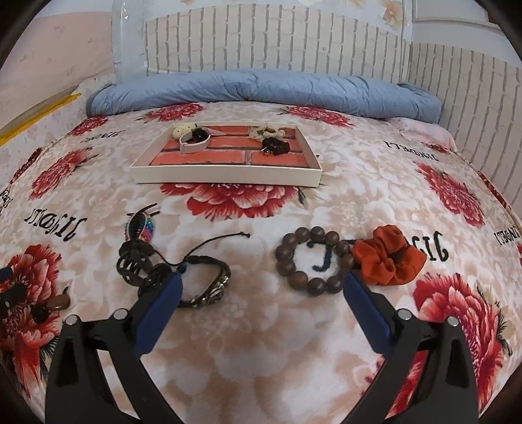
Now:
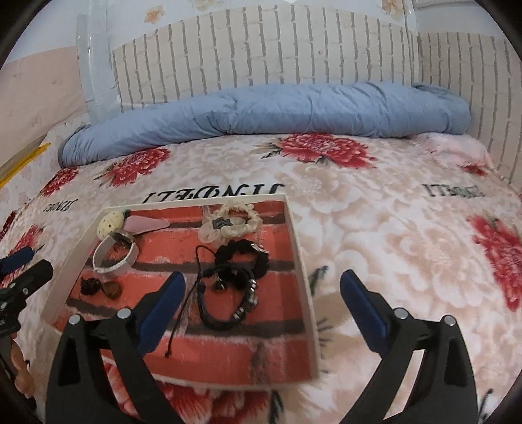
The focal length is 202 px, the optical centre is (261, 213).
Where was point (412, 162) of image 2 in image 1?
[380, 132]
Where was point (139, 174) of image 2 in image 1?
[183, 116]
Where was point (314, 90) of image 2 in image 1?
[314, 77]
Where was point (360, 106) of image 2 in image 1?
[348, 92]
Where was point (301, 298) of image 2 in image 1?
[307, 159]
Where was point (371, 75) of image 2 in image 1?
[364, 71]
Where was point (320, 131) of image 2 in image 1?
[316, 106]
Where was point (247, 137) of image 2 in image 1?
[263, 103]
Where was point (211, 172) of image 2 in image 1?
[243, 116]
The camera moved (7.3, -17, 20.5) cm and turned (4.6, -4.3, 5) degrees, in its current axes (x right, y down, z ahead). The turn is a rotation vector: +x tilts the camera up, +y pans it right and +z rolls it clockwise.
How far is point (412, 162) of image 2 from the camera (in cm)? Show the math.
Same point in image 1: (380, 132)
Lens distortion: too large to triangulate
Depth: about 42.8 cm
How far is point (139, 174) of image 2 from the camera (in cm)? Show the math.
Same point in image 1: (183, 116)
Lens distortion: too large to triangulate
Depth: about 47.3 cm
